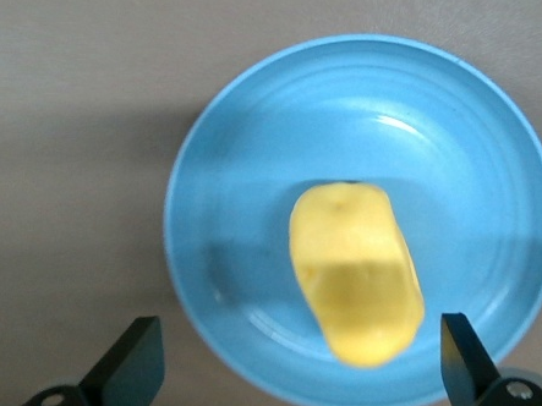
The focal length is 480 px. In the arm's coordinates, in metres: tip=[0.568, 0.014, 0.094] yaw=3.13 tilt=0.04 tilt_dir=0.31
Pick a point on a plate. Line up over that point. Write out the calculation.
Plate: at (388, 111)
Going straight down, the gripper lands at: (313, 267)
Gap right in the picture ~ 0.037 m
Gap up in the picture ~ 0.069 m
Picture right, in the arm's axes = (cos(yaw), sin(yaw)) = (cos(3.13), sin(3.13)) = (-1.000, 0.012)
Picture up, in the arm's axes = (-sin(yaw), cos(yaw)) = (-0.012, -1.000)
Move = gap right * picture right + gap up * picture up = 0.037 * (-1.000, 0.012) + 0.069 * (-0.012, -1.000) = (-0.038, -0.069) m
New position = tip + move = (0.568, 0.014) + (-0.038, -0.069) = (0.530, -0.055) m
Length of the move = sqrt((-0.038)**2 + (-0.069)**2) = 0.079 m
Lined up before the move (within 0.02 m)? 0.079 >= 0.02, so no
